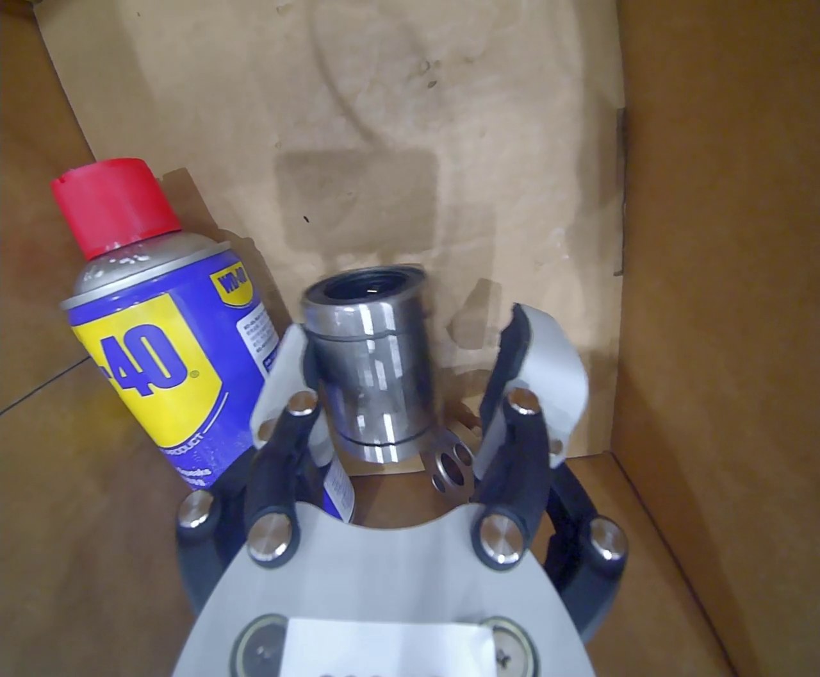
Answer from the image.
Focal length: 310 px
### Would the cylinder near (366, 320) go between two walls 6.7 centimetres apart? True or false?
true

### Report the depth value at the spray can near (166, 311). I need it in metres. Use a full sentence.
From the viewpoint of this photo, the spray can near (166, 311) is 0.10 metres away.

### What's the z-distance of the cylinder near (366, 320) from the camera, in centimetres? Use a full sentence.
From the viewpoint of this photo, the cylinder near (366, 320) is 10 centimetres away.

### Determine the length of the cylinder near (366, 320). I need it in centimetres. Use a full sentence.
Measured along its longest side, the cylinder near (366, 320) is about 8 centimetres.

